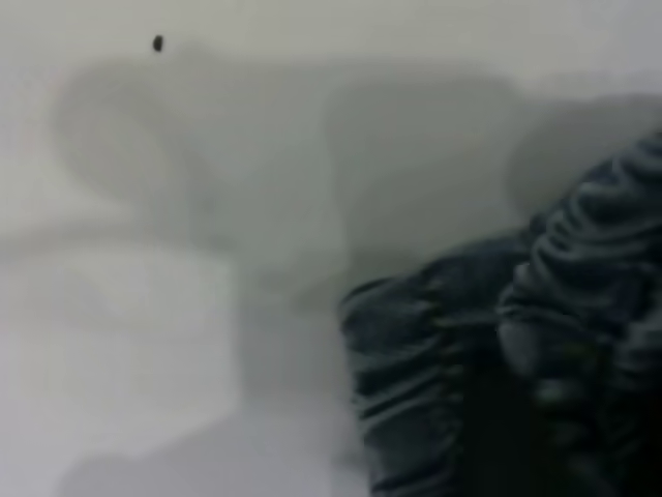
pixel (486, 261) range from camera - 5.5 inches
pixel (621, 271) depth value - 5.2 inches
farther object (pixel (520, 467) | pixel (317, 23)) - Pixel (317, 23)
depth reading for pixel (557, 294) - 5.2 inches
